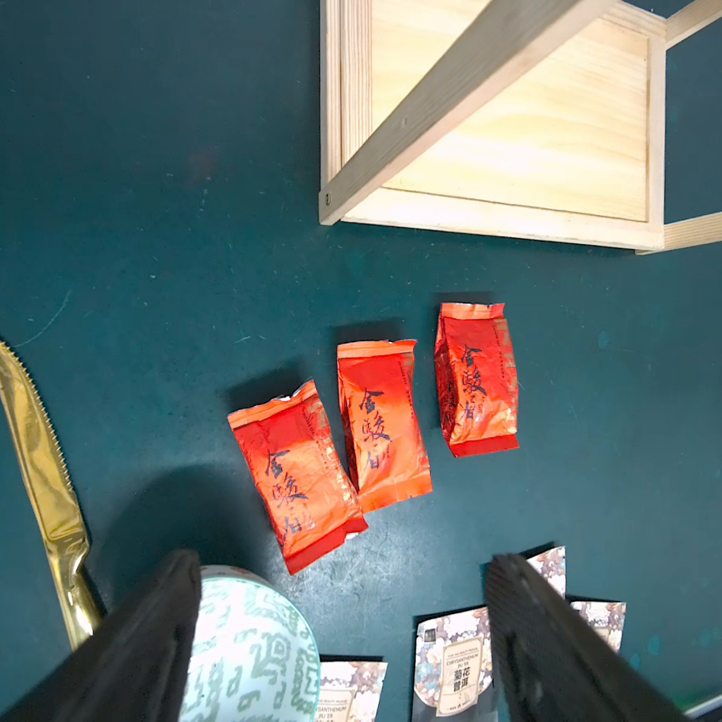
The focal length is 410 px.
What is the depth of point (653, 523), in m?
0.380
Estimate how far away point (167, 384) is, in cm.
23.4
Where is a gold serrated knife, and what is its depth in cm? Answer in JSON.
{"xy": [33, 434], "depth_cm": 21.0}
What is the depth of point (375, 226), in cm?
27.7
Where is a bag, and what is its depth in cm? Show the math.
Position in the image: (478, 392)
Edges: (437, 381), (515, 373)
Size in pixels = sqrt((515 - 437)^2 + (381 - 373)^2) = 78 px
Actual size: about 5.6 cm
Depth = focal length * actual size / size in pixels = 410 * 5.6 / 78 = 29.4 cm
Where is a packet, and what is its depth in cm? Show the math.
Position in the image: (281, 429)
Edges: (270, 400), (331, 551)
Size in pixels = sqrt((331 - 270)^2 + (551 - 400)^2) = 163 px
Actual size: about 9.3 cm
Depth = focal length * actual size / size in pixels = 410 * 9.3 / 163 = 23.4 cm
